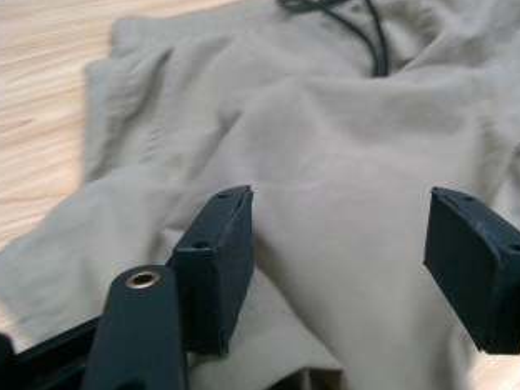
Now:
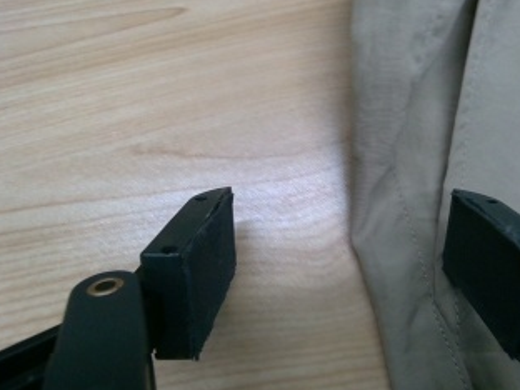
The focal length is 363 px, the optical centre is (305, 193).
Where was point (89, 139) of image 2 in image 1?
out of view
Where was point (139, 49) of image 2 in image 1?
out of view
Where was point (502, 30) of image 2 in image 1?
[229, 100]
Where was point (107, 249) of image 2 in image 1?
out of view
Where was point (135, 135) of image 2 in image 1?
out of view
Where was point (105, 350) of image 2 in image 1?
on the gripper
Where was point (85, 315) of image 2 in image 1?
on the gripper
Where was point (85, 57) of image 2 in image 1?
out of view
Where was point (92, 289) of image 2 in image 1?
on the gripper
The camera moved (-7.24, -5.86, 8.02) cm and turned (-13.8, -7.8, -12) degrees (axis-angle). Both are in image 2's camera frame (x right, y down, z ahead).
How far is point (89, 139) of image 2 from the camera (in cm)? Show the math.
In image 1: out of view, so can't triangulate
Depth by eye ≈ 11.9 cm
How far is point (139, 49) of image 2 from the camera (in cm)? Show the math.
In image 1: out of view, so can't triangulate
Depth by eye ≈ 13.3 cm
